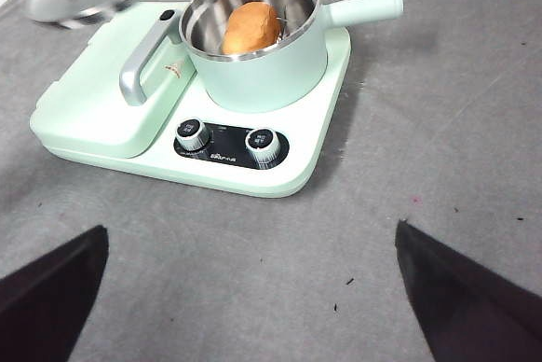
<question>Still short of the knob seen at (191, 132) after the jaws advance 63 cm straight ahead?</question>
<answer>No.</answer>
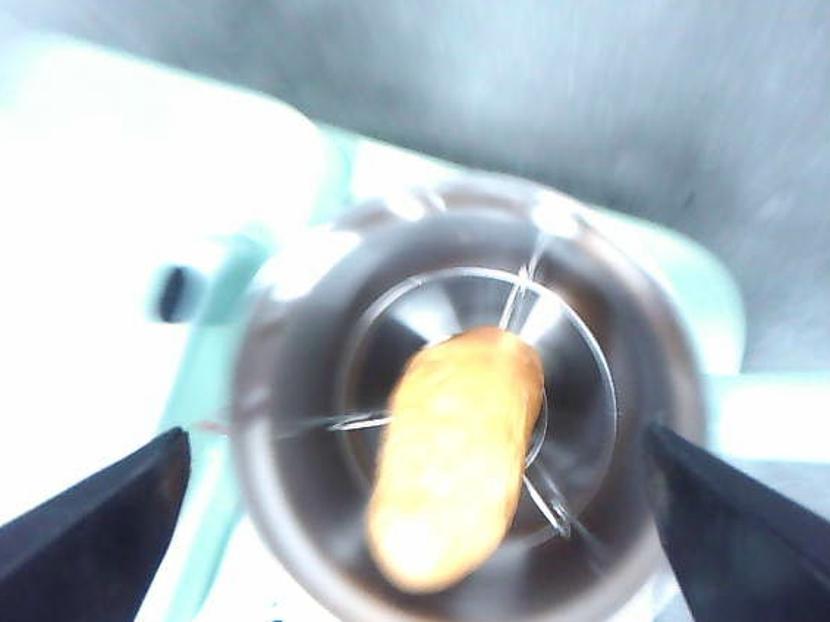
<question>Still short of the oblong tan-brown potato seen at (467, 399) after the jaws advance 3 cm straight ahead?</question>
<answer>Yes.</answer>
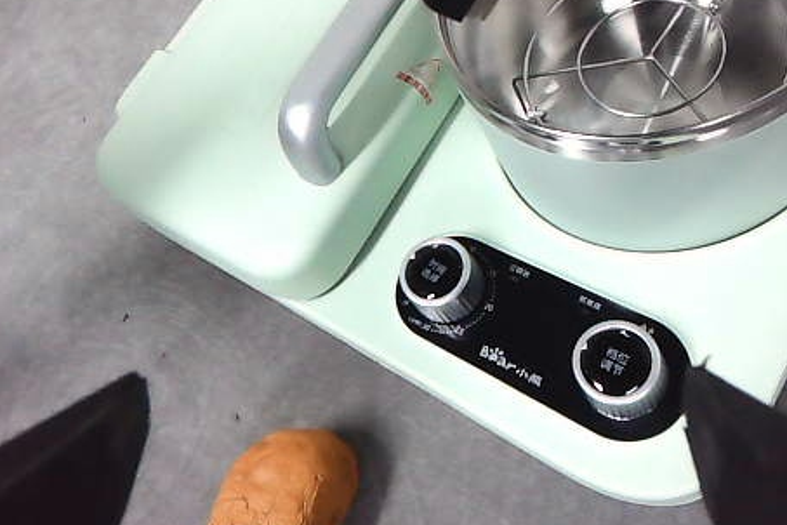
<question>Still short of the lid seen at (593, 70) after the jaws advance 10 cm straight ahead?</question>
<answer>Yes.</answer>
